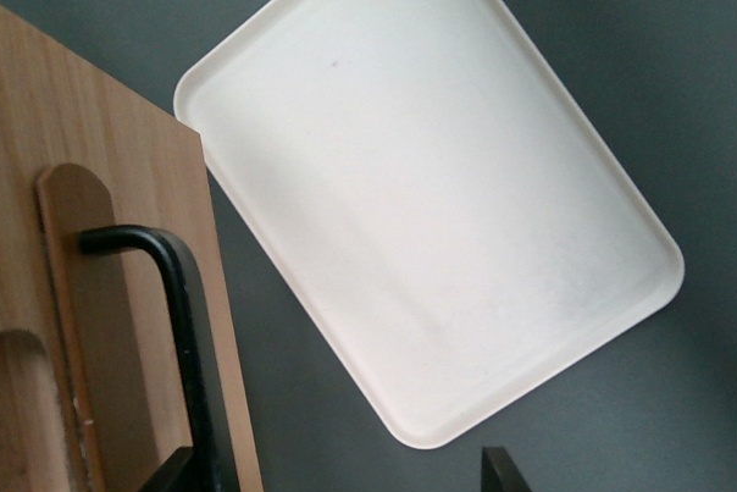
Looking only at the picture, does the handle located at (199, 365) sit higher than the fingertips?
Yes

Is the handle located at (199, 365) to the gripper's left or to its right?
Left

